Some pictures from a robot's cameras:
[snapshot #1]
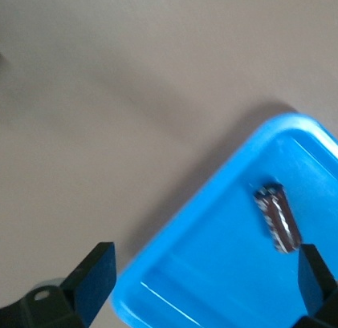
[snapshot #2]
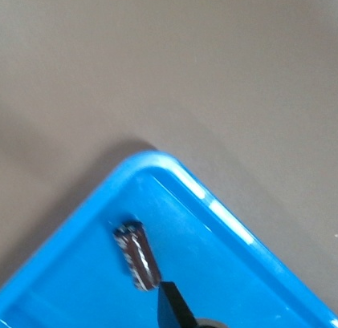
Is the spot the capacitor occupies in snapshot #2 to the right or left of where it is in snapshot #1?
Left.
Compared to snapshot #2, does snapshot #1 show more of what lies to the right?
No.
